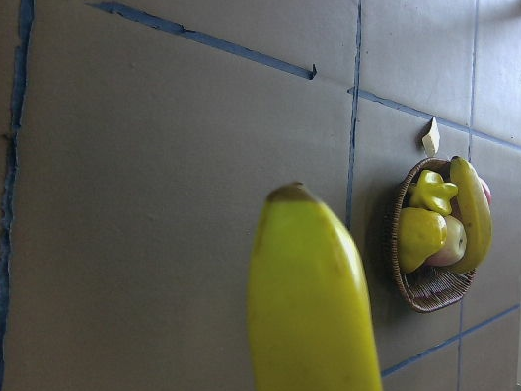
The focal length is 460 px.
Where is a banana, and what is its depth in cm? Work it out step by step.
Pixel: (310, 325)
Edges: (248, 309), (366, 292)
Size in the image = √((366 − 248)² + (309 − 292)²) = 119 px
True size ≈ 3.3 cm
Depth = focal length × true size / size in the image = 460 × 3.3 / 119 = 12.8 cm
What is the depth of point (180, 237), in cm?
40.3
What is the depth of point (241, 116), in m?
0.453
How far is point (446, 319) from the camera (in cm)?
82.7
